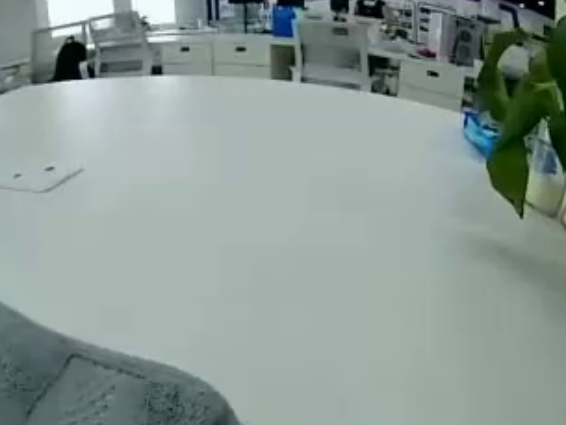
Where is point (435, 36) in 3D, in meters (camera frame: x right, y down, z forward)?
(1.357, -1.511, 2.916)

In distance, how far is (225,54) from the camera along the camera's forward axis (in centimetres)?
249.3

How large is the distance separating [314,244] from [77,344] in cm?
15.1

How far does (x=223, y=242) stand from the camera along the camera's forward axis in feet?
0.778

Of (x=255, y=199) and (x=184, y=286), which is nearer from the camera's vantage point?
(x=184, y=286)

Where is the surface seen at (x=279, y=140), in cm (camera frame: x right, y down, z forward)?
(-0.2, -7.9, 42.7)

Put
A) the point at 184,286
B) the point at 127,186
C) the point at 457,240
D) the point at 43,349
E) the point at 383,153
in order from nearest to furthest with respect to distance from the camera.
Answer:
1. the point at 43,349
2. the point at 184,286
3. the point at 457,240
4. the point at 127,186
5. the point at 383,153

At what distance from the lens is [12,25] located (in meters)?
3.322

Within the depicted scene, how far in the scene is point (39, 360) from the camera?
0.435 feet

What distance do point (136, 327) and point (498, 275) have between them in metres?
0.229

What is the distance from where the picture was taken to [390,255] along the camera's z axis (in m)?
0.242

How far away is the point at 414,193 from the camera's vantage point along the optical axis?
0.334 meters

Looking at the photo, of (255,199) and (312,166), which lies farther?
(312,166)

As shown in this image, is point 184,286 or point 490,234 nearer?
point 184,286

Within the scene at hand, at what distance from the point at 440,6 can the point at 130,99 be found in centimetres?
663.9

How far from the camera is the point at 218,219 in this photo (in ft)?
0.858

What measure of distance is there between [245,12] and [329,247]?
5.863 meters

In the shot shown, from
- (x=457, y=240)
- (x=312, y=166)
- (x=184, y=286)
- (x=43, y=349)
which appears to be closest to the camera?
(x=43, y=349)

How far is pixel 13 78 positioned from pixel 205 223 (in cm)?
376.0

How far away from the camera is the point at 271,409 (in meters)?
0.137

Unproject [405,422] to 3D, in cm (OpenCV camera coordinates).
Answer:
(5.4, 7.9, 13.7)

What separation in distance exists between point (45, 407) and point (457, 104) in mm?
2506

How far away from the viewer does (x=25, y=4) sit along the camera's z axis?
341.8 centimetres
